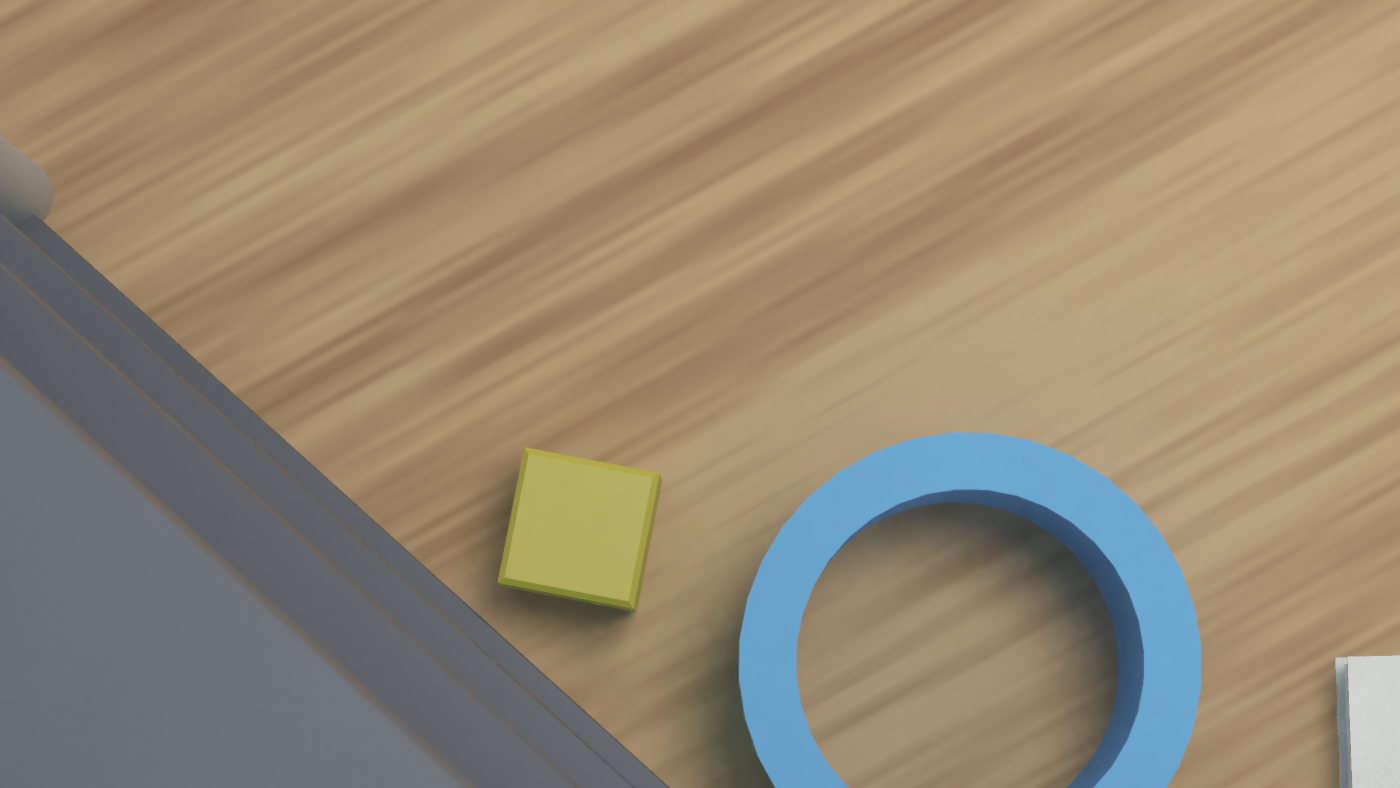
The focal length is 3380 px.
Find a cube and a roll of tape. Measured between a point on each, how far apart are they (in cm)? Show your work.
Cube: pixel (580, 529), depth ~ 75.7 cm
Roll of tape: pixel (1027, 493), depth ~ 74.1 cm
Difference across the image ~ 9.9 cm
Depth difference = 75.7 - 74.1 = 1.6 cm
Distance = sqrt(difference across the image**2 + depth difference**2) = sqrt(9.9**2 + 1.6**2) = 10.0 cm
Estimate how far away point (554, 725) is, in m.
0.624
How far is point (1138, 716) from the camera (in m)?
0.736
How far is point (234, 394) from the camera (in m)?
0.790
